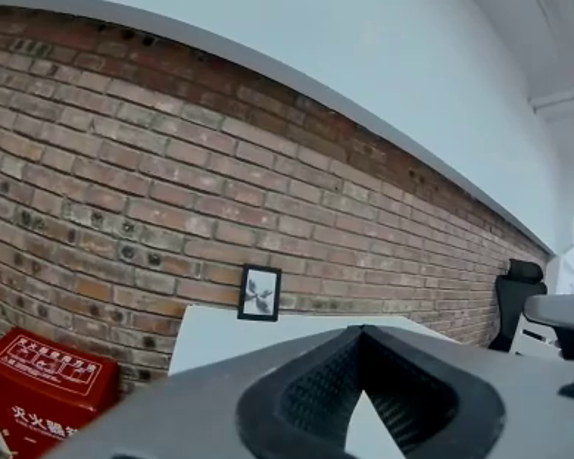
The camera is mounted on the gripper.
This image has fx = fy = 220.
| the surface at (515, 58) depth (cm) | 99.7 |
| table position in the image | (215, 336) |
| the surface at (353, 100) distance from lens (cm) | 57.2 |
